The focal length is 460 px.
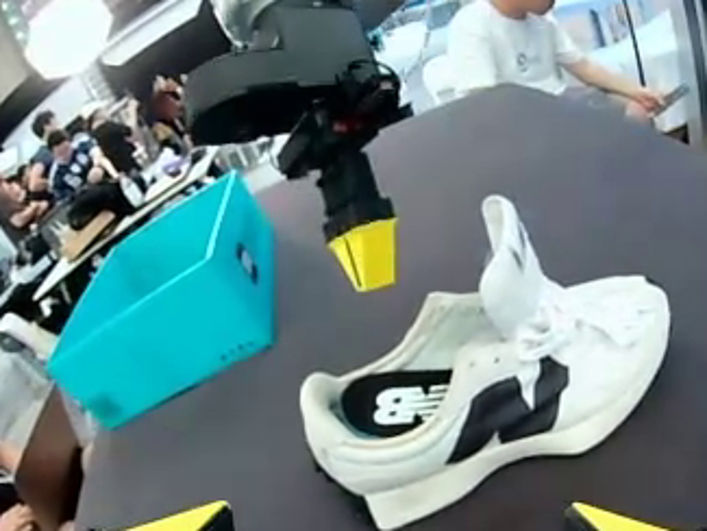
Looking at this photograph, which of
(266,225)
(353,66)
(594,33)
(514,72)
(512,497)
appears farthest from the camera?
(594,33)

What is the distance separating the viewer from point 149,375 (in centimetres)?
54.4

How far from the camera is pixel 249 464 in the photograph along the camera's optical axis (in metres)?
0.41

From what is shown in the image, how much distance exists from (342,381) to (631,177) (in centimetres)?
47.5

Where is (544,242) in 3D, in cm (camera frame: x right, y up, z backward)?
(21.4, 3.0, -48.9)

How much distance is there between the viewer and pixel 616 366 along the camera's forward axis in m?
0.27

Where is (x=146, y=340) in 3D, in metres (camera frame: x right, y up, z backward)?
(-0.256, -0.084, -0.522)

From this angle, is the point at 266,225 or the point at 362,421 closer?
the point at 362,421

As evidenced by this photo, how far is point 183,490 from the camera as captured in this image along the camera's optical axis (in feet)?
1.38

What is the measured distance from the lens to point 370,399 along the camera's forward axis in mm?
296

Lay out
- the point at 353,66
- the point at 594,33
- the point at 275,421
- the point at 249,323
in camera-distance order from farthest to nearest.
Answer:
the point at 594,33 → the point at 249,323 → the point at 275,421 → the point at 353,66

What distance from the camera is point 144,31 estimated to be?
4.88 metres

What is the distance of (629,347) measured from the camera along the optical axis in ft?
0.87

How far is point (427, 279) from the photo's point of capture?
1.734 ft

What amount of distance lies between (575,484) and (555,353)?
0.10 m

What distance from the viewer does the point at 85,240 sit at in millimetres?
2065

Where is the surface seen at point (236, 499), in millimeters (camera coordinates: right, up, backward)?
(-116, -214, -383)

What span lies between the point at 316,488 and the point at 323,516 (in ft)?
0.10

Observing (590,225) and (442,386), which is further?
(590,225)

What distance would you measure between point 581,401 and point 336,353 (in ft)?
0.93

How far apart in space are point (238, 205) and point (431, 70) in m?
1.18

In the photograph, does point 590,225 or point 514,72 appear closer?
point 590,225

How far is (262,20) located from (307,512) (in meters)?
0.37
